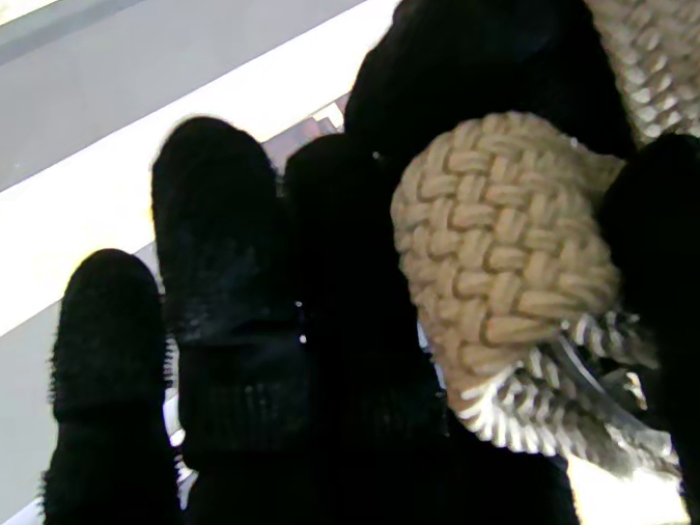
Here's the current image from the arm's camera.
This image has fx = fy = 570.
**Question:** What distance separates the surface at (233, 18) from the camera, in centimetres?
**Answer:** Roughly 40.4 centimetres

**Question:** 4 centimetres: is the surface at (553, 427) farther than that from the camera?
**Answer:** Yes

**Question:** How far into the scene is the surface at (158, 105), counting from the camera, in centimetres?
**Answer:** Roughly 37.9 centimetres

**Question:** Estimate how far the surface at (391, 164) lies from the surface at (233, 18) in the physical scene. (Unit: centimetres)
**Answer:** Roughly 35.2 centimetres

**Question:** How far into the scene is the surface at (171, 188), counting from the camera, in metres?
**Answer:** Roughly 0.080 metres

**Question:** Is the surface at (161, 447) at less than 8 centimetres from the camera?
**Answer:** No

